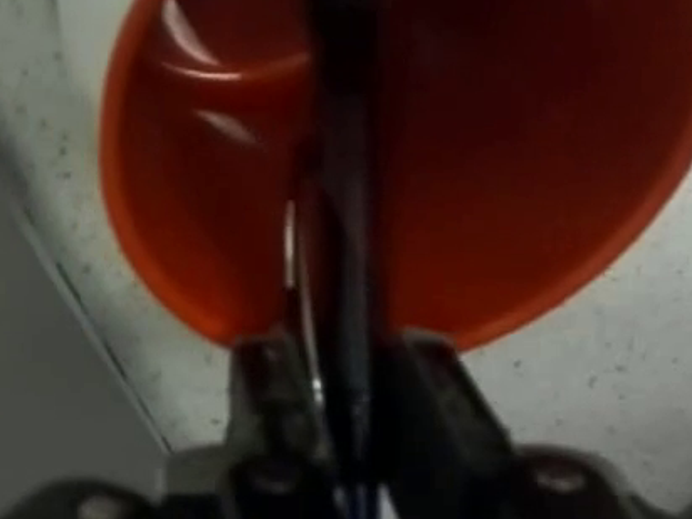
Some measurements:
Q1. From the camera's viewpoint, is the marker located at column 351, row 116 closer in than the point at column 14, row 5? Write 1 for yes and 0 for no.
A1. 1

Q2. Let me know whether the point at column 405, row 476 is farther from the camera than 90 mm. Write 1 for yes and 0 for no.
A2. 1

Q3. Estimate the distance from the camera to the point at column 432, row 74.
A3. About 214 mm.

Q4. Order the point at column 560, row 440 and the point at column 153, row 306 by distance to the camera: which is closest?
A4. The closer one is the point at column 153, row 306.

